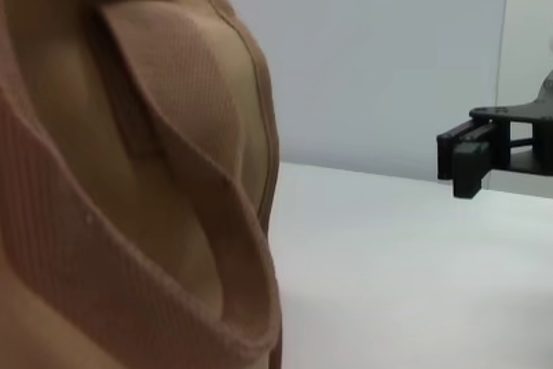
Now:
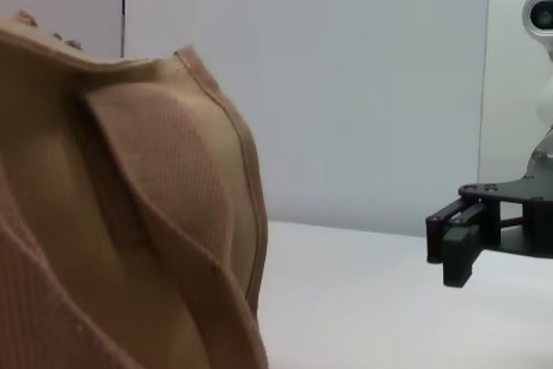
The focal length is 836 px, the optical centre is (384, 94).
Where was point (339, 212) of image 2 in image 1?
[354, 156]
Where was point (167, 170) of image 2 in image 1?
[180, 85]
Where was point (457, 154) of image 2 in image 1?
[473, 101]
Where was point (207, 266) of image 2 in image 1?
[217, 179]
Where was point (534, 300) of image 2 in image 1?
[544, 243]
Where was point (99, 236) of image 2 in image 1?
[113, 145]
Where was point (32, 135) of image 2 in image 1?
[48, 42]
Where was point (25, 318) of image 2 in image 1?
[38, 208]
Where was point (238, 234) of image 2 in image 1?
[250, 153]
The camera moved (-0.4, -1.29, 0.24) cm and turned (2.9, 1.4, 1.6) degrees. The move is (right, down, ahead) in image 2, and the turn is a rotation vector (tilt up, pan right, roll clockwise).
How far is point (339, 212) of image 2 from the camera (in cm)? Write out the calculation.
Match in image 1: (354, 156)
Lens distortion: small
With the camera's turn undone = (354, 156) rotated by (-2.9, -1.4, -1.6) degrees = (336, 200)
Disparity in y = 200 − 212 = -12 px
Pixels from centre = 200 − 94 = 106 px
Depth = (focal length × move down − pixels from centre × move ahead) / disparity = (836 × (-1.29) − 106 × 0.24) / (-12) = (-1078.44 − 25.44) / (-12) = -1103.88 / (-12) = 92.0 cm
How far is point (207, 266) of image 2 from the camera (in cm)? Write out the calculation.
Match in image 1: (217, 179)
Lens distortion: small
With the camera's turn undone = (217, 179) rotated by (-2.9, -1.4, -1.6) degrees = (198, 228)
Disparity in y = 228 − 266 = -38 px
Pixels from centre = 228 − 94 = 134 px
Depth = (focal length × move down − pixels from centre × move ahead) / disparity = (836 × (-1.29) − 134 × 0.24) / (-38) = (-1078.44 − 32.16) / (-38) = -1110.6 / (-38) = 29.2 cm
